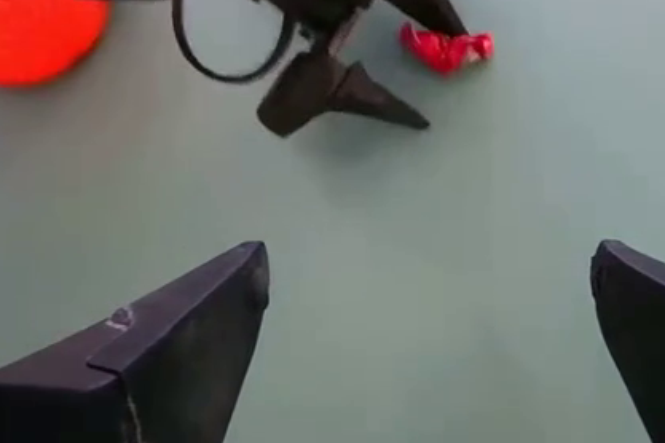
Can you tell me which way the gripper should slide sideways to line up with the orange bucket at (7, 39)?
=> Left
Left or right: which way does the red candy travel to reach the orange bucket at (7, 39) in this shot?
=> Left
If the camera-carrying gripper advances 15 cm, do the fingertips travel past the point even with the red candy? Reply YES or NO.
=> NO
